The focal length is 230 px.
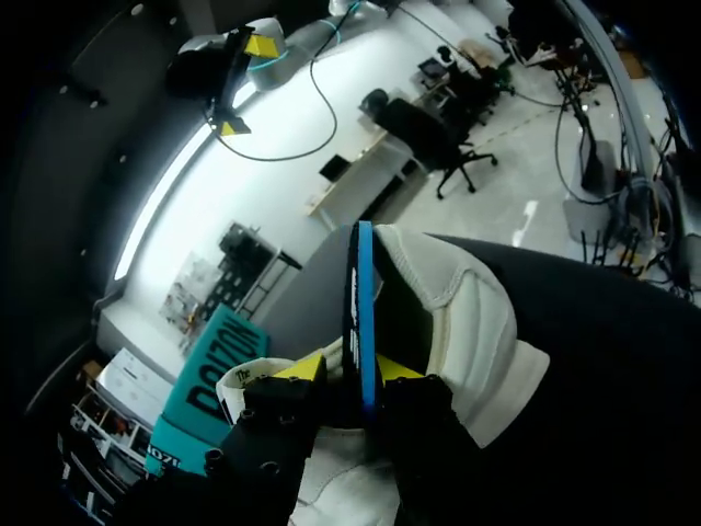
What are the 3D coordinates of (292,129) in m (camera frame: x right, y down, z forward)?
(-0.781, -1.863, 2.631)

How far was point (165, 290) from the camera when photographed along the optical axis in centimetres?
256.8

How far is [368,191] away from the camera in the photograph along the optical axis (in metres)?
3.14

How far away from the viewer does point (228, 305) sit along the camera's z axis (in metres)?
2.47

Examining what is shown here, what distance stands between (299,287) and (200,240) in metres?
2.72

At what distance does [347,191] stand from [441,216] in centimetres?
163.3

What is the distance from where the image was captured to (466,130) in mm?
1482

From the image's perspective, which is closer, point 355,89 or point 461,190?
point 461,190

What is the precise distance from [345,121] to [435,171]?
1.45 meters

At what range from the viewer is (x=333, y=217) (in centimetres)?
309.6

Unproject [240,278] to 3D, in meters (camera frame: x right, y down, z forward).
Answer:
(-1.287, 0.115, 2.473)

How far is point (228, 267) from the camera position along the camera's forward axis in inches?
95.60

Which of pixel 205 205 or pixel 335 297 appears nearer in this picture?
pixel 335 297

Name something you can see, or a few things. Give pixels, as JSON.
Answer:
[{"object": "shoe", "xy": [459, 318]}]

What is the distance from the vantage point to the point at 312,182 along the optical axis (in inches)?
111.58

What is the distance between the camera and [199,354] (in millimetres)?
330

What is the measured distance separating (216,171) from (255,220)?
0.91 m

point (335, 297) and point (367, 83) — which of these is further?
point (367, 83)
